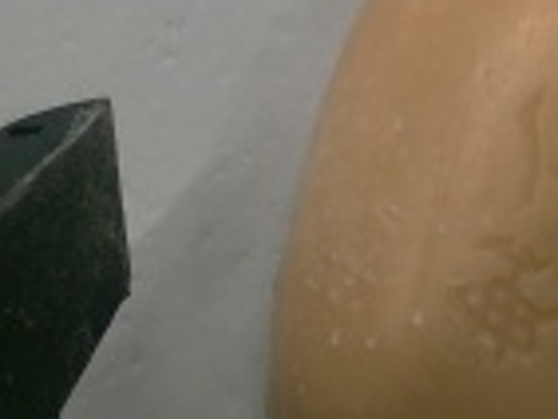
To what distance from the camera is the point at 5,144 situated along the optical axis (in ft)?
0.307

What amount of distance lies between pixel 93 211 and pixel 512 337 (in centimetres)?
5.0

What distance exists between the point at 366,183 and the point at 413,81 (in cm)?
1.4

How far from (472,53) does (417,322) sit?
0.033m

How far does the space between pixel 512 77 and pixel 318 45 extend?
0.038 m

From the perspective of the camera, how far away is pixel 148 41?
0.132 meters

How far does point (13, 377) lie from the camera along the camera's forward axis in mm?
82

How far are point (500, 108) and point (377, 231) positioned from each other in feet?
0.068

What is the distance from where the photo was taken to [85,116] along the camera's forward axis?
3.84 inches

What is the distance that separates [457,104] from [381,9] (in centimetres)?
1.9

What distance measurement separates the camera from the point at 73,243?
0.304 feet

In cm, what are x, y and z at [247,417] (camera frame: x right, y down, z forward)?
(-0.4, 3.0, 12.8)

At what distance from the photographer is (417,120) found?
0.104 meters

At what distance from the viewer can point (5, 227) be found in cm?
8.0

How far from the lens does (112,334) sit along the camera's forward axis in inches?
5.14

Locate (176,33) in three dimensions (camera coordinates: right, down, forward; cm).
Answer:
(-1.5, -2.7, 13.2)

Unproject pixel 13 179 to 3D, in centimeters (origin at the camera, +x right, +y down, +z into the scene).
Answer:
(-2.5, -0.3, 8.5)

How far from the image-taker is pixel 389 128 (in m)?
0.105
